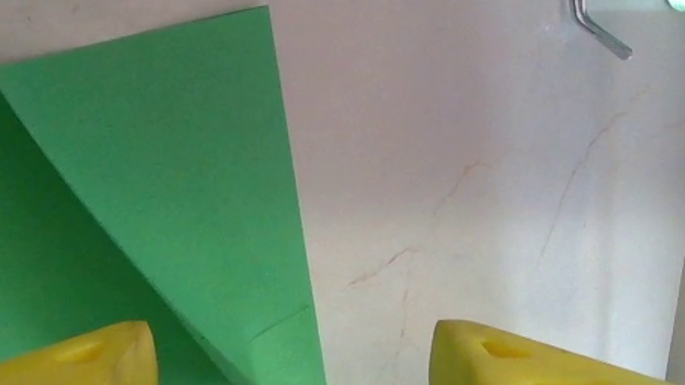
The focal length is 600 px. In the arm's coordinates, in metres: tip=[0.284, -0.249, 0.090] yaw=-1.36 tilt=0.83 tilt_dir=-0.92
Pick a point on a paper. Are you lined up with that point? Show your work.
Paper: at (106, 183)
Going straight down, the gripper lands at: (83, 248)
Error right in the image ≈ 0.006 m
Error up in the image ≈ 0.015 m
Image right, in the arm's axes = (cos(yaw), sin(yaw)) = (cos(-1.36), sin(-1.36)) = (0.209, -0.978)
Image up, in the arm's axes = (-sin(yaw), cos(yaw)) = (0.978, 0.209)
Move = error right × image right + error up × image up = 0.006 × (0.209, -0.978) + 0.015 × (0.978, 0.209) = (0.016, -0.003) m
New position = tip + move = (0.284, -0.249) + (0.016, -0.003) = (0.300, -0.252) m
Distance to move = √(0.016² + (-0.003)²) = 0.016 m
Lined up (within 0.02 m)? 0.016 < 0.02, so yes
